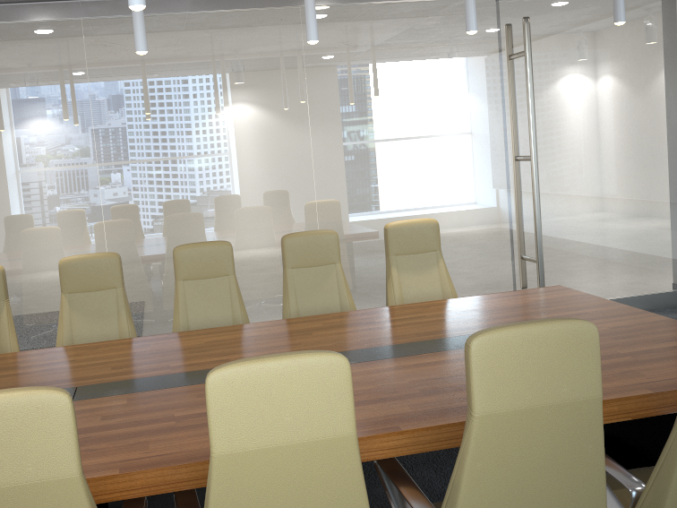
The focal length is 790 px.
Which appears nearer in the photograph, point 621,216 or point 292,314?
point 292,314

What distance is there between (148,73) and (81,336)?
2785mm

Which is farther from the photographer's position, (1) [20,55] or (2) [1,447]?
(1) [20,55]

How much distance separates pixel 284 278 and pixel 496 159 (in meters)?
3.14

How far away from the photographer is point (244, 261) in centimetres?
754

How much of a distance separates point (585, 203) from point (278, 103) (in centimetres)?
336

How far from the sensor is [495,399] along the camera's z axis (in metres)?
2.49

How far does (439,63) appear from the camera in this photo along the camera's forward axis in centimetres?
777

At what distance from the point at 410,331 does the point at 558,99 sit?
4382 mm

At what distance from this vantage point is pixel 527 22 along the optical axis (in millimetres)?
7719

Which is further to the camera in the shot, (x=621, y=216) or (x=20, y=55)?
(x=621, y=216)

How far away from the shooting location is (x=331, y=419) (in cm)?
238

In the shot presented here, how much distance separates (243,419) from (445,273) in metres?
3.98

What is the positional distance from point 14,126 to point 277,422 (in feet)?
18.3

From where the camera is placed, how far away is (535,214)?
797 centimetres

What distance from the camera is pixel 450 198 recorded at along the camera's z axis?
7.94 metres

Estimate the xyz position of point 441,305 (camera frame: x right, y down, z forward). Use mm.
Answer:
(685, 341, 5376)

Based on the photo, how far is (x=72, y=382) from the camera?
414 centimetres

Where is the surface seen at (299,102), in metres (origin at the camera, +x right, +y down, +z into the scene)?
(-0.37, -1.44, 7.49)

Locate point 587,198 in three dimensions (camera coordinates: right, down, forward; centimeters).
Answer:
(257, -58, 832)

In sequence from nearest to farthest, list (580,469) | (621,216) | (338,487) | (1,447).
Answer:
(1,447) → (338,487) → (580,469) → (621,216)

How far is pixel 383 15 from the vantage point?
7.58 m

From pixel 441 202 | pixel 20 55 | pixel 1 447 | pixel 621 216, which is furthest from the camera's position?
pixel 621 216
